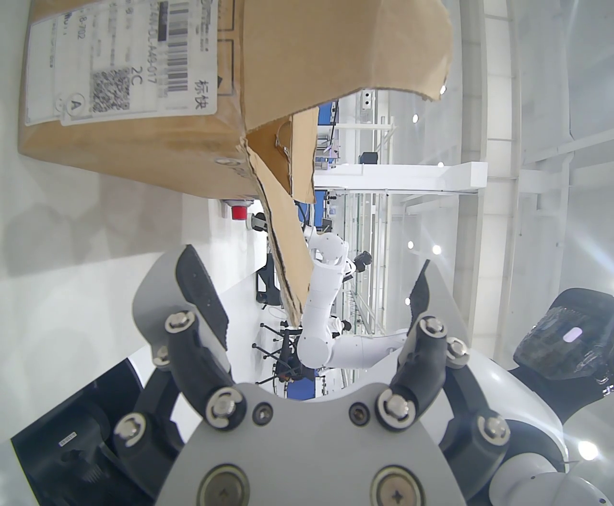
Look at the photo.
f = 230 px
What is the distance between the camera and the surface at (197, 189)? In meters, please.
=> About 0.312 meters from the camera.
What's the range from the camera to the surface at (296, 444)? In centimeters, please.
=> 5.3 centimeters, roughly.
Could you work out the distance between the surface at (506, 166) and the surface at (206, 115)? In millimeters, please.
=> I'd say 6123 millimeters.
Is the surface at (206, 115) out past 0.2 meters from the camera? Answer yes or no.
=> No.
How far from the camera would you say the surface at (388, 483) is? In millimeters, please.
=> I'd estimate 47 millimeters.
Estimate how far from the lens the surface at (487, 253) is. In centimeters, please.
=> The depth is 480.8 centimeters.
